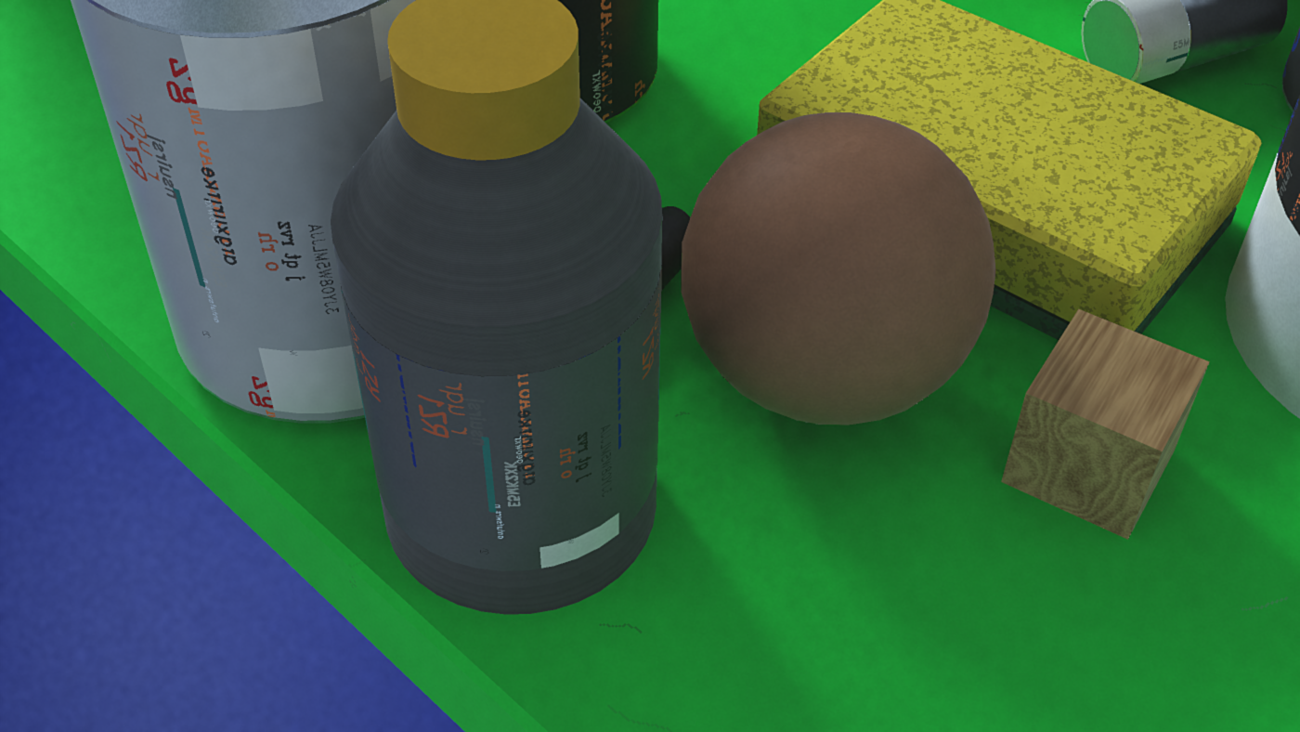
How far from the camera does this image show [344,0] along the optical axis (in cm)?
27.2

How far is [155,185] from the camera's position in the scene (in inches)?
11.88

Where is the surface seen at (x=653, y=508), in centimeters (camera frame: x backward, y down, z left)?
(-32.4, 3.0, -0.1)

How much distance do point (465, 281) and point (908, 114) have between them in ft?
0.54

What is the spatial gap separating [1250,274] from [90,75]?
1.012 feet

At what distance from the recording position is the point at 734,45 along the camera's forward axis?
44.6 centimetres

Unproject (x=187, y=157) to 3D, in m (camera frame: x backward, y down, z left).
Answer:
(-0.290, -0.039, 0.086)

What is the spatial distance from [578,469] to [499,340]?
0.04 m

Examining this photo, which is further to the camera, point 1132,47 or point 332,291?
point 1132,47

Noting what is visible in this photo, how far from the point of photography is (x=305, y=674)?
120.9cm

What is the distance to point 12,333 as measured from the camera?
4.779 ft

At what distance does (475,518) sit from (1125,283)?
15.4 cm

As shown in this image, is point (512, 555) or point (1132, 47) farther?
point (1132, 47)

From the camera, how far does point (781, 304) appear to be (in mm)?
305

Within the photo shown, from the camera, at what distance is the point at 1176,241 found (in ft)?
1.15

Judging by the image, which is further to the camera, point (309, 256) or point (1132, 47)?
point (1132, 47)

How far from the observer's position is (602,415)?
27.9 centimetres

